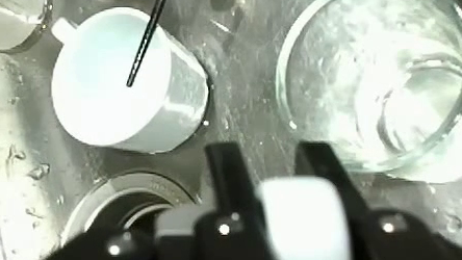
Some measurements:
The width across the cup seen at (x=143, y=117) works out to 10 cm.
From the look of it, the cup seen at (x=143, y=117) is 46 cm from the camera.
